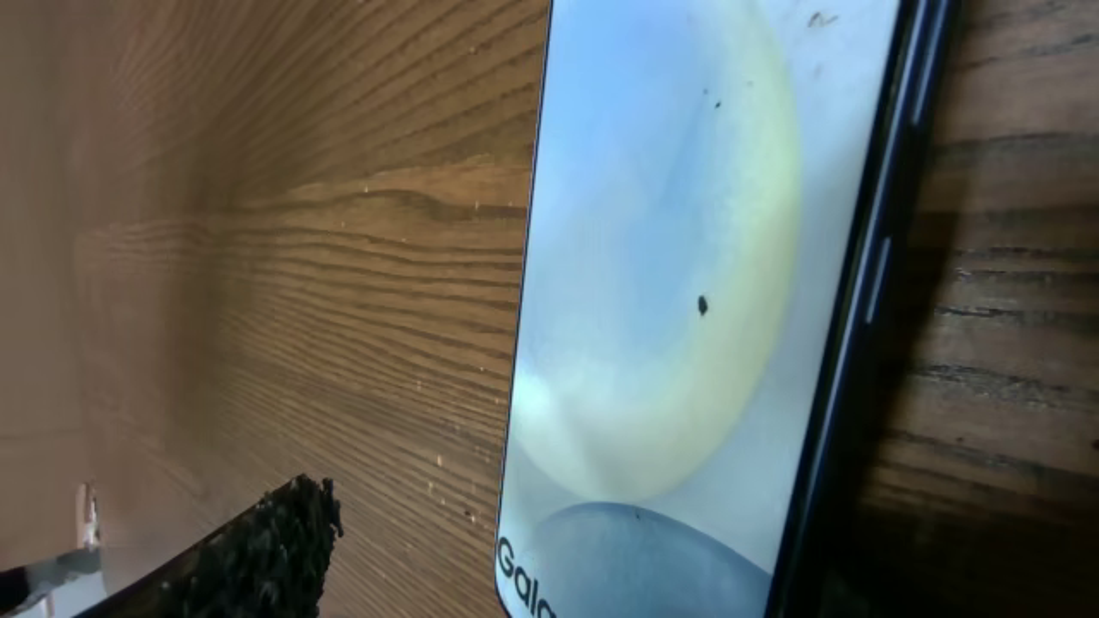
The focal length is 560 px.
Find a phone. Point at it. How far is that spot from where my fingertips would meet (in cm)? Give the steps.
Where the fingertips would meet: pixel (543, 511), depth ≈ 9.5 cm
Phone: pixel (734, 119), depth ≈ 8.6 cm
Forward = object depth - fingertip depth = 8.6 - 9.5 = -0.9 cm
Right of the fingertips ≈ 2.9 cm
Down from the fingertips ≈ -6.4 cm
Straight-line distance = sqrt(forward^2 + right^2 + down^2) = sqrt((-0.9)^2 + 2.9^2 + (-6.4)^2) = 7.1 cm
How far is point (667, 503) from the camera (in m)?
0.095
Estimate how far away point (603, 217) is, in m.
0.105
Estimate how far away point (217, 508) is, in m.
0.315
